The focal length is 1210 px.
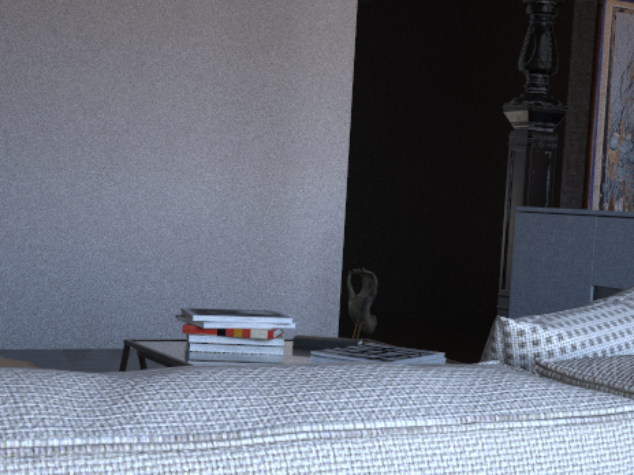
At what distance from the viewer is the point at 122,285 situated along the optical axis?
20.5ft

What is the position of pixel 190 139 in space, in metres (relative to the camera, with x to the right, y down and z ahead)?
(-0.66, -0.51, 6.38)

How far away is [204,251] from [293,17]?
4.46ft

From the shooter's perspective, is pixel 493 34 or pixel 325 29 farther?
pixel 493 34

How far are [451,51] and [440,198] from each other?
105 cm

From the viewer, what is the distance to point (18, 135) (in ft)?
19.6

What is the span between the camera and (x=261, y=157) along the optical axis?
21.6 feet

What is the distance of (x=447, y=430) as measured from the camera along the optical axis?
98cm

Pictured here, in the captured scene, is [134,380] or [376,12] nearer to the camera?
[134,380]

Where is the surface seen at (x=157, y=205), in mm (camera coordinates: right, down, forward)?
(-823, -164, 6315)

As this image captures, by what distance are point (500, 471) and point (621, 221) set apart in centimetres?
334

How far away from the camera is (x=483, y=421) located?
1002 millimetres

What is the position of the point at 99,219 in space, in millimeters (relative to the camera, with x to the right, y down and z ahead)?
(-1102, -91, 6175)

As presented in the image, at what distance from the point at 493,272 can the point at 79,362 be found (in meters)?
3.35

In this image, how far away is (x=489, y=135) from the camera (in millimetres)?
8201

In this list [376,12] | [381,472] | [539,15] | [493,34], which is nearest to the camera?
[381,472]

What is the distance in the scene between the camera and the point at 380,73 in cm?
956

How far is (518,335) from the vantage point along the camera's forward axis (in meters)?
1.36

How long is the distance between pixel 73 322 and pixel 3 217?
24.8 inches

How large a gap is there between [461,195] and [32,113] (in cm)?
347

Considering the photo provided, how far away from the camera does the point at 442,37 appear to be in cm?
878

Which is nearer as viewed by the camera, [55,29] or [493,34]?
[55,29]

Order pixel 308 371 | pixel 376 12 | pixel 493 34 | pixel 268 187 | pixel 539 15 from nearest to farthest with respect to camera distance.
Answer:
pixel 308 371, pixel 539 15, pixel 268 187, pixel 493 34, pixel 376 12
